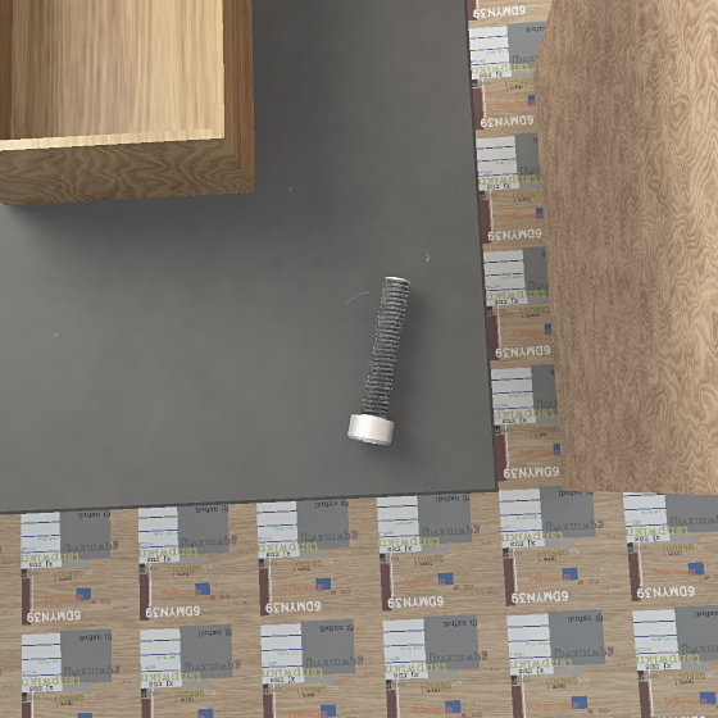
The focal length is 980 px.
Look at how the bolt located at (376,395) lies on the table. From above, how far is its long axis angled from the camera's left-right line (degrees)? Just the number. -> 80
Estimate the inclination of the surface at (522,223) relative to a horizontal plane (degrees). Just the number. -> 0
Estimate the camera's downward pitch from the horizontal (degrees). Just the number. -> 82
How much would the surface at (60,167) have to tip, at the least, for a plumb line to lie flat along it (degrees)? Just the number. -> 0
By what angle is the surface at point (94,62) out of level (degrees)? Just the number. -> 0
